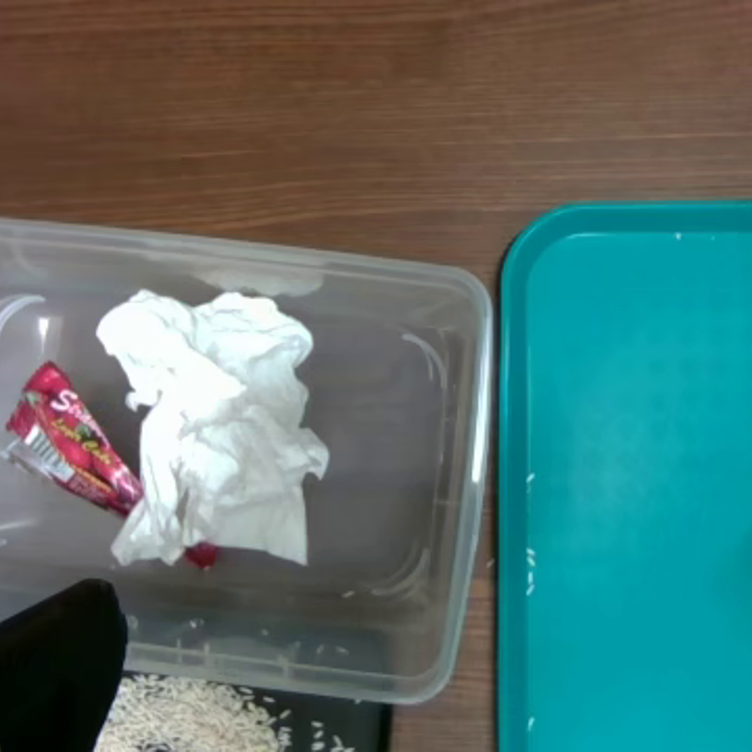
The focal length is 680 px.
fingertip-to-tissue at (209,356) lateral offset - 12.5 centimeters to the left
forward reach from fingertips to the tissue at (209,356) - 24.8 centimeters
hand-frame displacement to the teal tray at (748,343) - 16.9 centimeters to the right, 8.0 centimeters down, 28.5 centimeters forward
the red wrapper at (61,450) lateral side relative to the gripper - left
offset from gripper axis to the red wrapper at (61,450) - 20.4 centimeters to the left, 11.7 centimeters down
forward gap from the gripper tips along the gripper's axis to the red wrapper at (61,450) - 22.9 centimeters
